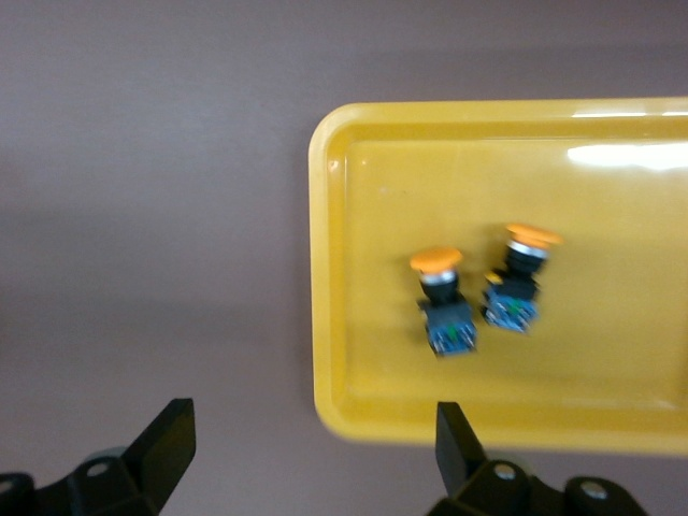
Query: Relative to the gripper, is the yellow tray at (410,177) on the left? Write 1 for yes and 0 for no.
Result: 0
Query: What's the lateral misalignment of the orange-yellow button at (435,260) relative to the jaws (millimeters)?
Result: 80 mm to the right
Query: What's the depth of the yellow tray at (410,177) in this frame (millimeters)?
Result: 327 mm
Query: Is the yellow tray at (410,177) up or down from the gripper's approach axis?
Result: up
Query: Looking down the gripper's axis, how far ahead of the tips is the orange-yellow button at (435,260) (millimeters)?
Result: 157 mm
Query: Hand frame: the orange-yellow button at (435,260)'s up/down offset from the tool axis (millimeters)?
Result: 41 mm up
